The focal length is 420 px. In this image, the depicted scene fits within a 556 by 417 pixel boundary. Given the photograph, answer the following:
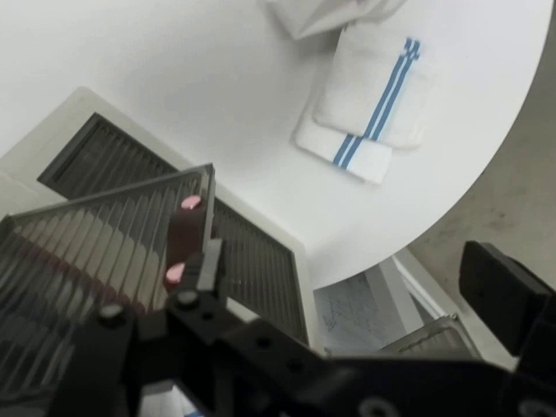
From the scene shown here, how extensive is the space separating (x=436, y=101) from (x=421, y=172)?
0.122 m

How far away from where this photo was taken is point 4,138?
2.145ft

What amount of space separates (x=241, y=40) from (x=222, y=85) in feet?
0.224

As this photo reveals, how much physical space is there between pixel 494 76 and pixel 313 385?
68.4 cm

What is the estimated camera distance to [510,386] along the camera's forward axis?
0.081 metres

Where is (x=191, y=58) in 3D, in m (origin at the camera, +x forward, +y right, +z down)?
(0.605, -0.124, -0.215)

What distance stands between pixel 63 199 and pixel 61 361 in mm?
206

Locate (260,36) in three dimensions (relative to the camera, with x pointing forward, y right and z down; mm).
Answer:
(595, -25, -241)

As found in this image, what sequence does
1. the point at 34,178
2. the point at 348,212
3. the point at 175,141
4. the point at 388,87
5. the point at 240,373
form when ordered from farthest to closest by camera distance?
the point at 348,212, the point at 175,141, the point at 388,87, the point at 34,178, the point at 240,373

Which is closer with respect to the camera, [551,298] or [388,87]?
[551,298]

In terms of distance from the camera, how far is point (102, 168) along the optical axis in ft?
1.734

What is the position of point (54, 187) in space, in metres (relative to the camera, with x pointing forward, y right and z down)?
(0.448, -0.240, -0.023)

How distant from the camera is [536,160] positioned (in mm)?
1414

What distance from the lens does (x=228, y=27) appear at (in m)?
0.587

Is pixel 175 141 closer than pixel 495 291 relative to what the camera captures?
No

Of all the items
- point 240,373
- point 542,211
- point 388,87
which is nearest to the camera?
point 240,373

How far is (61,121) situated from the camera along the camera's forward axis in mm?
537

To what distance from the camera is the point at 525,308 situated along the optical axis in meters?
0.127

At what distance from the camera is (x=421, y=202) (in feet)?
2.453

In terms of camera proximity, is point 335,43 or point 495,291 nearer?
point 495,291

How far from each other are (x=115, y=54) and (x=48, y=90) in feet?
0.390

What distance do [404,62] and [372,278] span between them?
0.641 meters

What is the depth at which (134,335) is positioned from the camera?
0.100m
